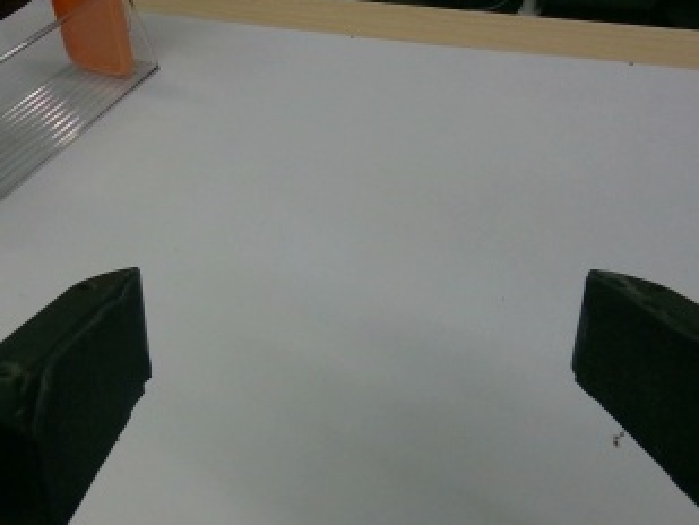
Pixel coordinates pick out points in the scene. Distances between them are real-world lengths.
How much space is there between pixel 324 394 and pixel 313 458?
1.07 inches

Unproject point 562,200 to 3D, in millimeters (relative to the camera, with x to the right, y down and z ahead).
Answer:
(112, -33, 269)

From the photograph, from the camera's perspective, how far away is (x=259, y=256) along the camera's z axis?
266 millimetres

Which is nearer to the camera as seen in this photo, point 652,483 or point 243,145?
point 652,483

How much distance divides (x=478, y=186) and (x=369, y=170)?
0.064m

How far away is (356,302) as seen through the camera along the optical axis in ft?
0.798

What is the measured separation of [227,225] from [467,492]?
0.605 ft

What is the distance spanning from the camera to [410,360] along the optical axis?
0.221 metres

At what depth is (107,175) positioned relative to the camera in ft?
1.058

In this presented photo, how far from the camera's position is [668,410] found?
79 millimetres

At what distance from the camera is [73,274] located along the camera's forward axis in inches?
10.69

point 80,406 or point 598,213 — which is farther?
point 598,213

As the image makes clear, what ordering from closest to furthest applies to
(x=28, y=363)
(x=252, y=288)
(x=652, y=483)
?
(x=28, y=363) → (x=652, y=483) → (x=252, y=288)

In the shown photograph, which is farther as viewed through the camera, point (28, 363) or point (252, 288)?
point (252, 288)

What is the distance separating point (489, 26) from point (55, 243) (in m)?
0.376

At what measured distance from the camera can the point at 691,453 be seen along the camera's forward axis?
7.6 centimetres

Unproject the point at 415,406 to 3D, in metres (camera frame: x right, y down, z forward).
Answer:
(0.027, 0.060, 0.209)

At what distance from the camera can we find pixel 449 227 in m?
0.265

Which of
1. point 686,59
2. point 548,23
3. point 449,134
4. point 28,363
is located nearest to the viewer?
point 28,363

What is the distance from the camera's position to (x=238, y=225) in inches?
11.10

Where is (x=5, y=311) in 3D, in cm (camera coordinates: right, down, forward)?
(-19.2, 2.7, 26.0)

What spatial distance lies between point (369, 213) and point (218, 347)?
0.110 m
